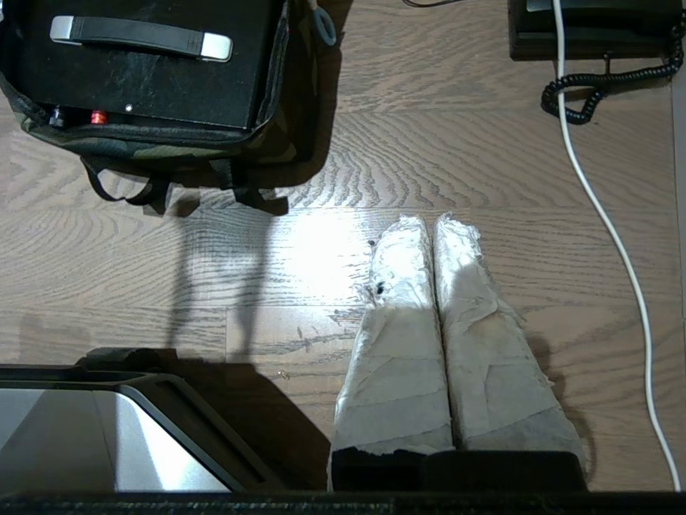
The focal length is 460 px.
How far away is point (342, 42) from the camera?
64.5 centimetres

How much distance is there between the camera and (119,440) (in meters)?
0.378

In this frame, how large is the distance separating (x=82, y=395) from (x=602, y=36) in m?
0.676

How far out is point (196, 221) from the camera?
2.130 feet

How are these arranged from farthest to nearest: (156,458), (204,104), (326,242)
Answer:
(326,242) > (204,104) > (156,458)

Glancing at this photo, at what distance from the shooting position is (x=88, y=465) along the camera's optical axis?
0.383 metres

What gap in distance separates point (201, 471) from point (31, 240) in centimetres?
48.1

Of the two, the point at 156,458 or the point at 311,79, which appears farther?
the point at 311,79

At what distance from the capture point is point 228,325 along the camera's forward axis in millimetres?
632

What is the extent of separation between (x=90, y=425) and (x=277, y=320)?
27.0 centimetres

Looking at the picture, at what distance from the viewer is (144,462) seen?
14.75 inches

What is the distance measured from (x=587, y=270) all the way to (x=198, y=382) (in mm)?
530

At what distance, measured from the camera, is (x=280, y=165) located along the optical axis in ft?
2.103

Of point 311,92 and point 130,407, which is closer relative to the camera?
point 130,407

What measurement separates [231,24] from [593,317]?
0.547 m

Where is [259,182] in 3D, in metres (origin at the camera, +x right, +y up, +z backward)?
(-0.112, 0.101, -0.643)

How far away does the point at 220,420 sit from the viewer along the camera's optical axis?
1.447ft

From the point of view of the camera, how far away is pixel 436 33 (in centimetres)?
62.6

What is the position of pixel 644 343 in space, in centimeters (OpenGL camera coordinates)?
(38.1, -10.9, -54.5)

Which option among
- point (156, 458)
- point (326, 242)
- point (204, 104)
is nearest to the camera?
point (156, 458)

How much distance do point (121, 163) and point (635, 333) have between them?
66.3 centimetres

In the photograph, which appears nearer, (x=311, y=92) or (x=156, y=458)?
(x=156, y=458)

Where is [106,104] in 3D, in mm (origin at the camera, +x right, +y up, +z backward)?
(-251, 162, -518)
